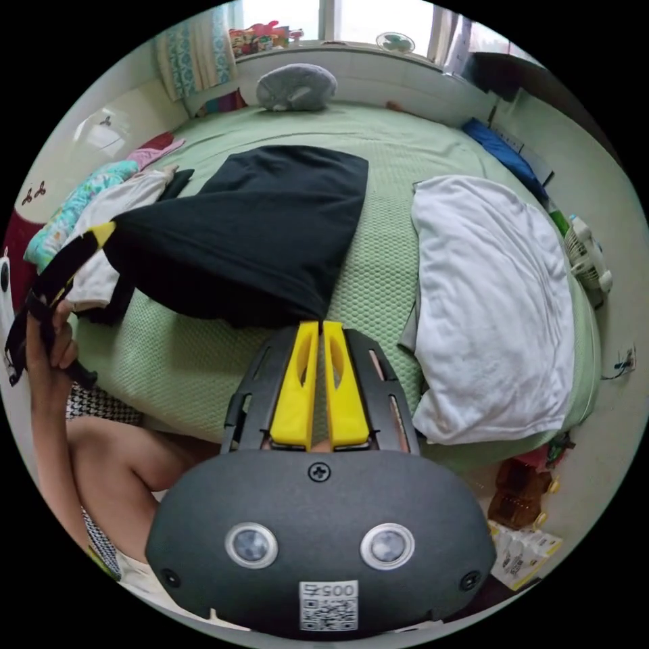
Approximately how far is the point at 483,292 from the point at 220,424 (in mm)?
322

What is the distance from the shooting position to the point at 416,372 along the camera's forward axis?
0.186 metres

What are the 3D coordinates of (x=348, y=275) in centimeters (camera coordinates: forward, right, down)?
(22.4, 2.6, -6.4)

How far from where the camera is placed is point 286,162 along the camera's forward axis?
270mm

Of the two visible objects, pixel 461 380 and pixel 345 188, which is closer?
pixel 461 380

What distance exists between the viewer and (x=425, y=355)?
0.162 m

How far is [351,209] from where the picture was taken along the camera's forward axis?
24.2 centimetres

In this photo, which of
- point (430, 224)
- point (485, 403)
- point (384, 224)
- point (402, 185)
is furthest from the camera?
point (402, 185)

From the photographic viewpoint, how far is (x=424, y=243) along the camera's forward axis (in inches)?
8.27

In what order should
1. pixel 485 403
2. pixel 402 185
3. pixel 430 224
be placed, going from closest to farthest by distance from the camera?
pixel 485 403, pixel 430 224, pixel 402 185

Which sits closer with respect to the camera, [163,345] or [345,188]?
[163,345]

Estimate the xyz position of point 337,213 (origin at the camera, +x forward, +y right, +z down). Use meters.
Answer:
(0.230, 0.013, -0.154)

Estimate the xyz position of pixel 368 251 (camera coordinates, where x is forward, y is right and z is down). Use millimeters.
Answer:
(231, 53, -99)

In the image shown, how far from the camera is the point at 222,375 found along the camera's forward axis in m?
0.195

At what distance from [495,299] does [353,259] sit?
0.563 ft

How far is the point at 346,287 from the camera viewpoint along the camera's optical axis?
0.721 feet

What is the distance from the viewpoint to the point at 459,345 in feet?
0.492

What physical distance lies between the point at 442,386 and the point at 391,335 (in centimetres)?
7.6

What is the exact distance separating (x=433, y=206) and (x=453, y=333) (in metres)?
0.190

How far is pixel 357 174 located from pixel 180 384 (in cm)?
43.5

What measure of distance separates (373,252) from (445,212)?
119 mm

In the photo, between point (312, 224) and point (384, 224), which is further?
point (384, 224)

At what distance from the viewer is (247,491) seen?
0.126ft
